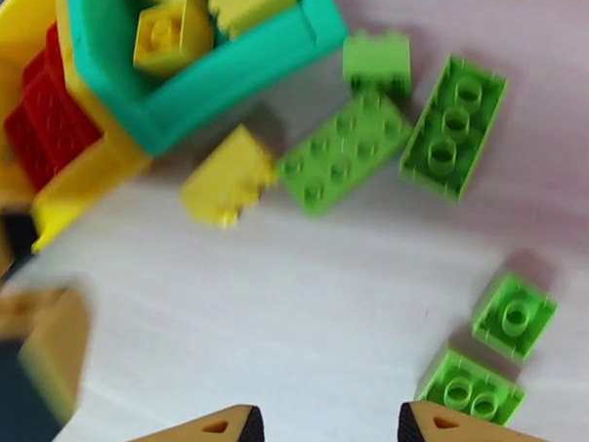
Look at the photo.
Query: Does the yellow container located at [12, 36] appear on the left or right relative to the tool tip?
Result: left
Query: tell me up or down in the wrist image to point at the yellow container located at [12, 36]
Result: up
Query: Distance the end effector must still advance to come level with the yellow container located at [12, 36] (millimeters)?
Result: 208
